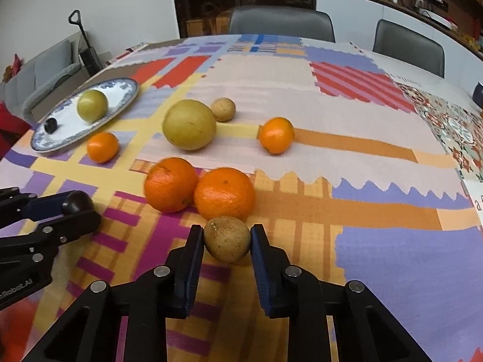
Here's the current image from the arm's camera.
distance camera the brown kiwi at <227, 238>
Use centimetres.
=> 10.7cm.
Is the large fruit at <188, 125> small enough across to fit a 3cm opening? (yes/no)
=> No.
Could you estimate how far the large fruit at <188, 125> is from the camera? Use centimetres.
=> 17.9cm.
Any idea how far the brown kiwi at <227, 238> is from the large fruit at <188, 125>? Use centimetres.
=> 10.9cm.
